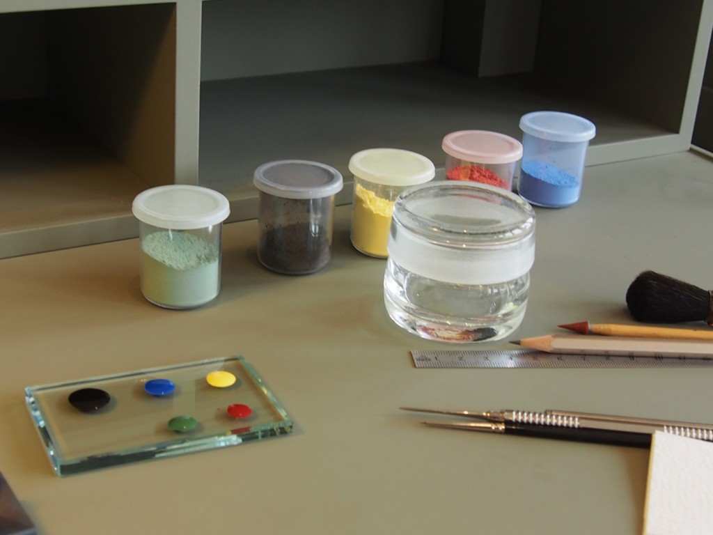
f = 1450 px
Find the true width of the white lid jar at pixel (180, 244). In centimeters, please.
Side to side, the width of the white lid jar at pixel (180, 244) is about 3.5 centimeters.

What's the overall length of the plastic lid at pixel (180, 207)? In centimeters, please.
Tip to tip, the plastic lid at pixel (180, 207) measures about 4.3 centimeters.

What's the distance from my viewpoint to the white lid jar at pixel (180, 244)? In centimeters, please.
Along the camera's viewing axis, the white lid jar at pixel (180, 244) is 63.9 centimeters out.

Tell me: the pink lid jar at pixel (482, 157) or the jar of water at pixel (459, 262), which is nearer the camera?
Between the jar of water at pixel (459, 262) and the pink lid jar at pixel (482, 157), the nearer to the camera turns out to be the jar of water.

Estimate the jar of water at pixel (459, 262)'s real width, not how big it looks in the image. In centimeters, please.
Measured across, the jar of water at pixel (459, 262) comes to 6.3 centimeters.

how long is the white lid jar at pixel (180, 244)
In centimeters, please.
The true length of the white lid jar at pixel (180, 244), not its pixel size, is 5.5 centimeters.

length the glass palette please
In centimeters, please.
At full length, the glass palette measures close to 9.3 centimeters.

